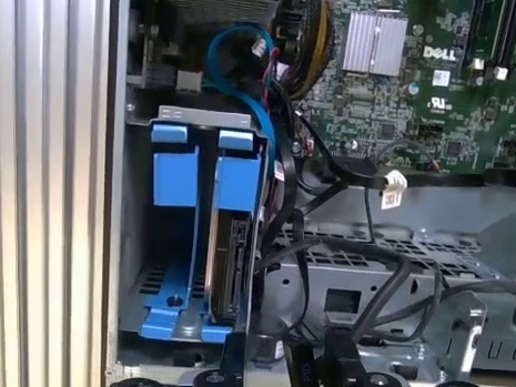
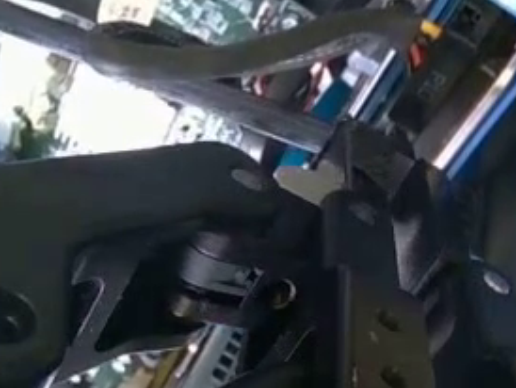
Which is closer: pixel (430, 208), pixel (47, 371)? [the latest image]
pixel (47, 371)

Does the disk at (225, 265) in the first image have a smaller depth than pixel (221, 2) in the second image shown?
yes

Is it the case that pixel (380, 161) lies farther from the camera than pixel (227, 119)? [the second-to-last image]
yes

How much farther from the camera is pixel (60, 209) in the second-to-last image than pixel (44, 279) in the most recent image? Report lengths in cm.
29.1 centimeters

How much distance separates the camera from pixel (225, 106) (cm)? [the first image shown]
25.8 centimeters

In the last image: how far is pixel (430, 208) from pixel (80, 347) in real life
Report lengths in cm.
6.7 centimeters

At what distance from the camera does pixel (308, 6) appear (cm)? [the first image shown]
26.0 centimeters

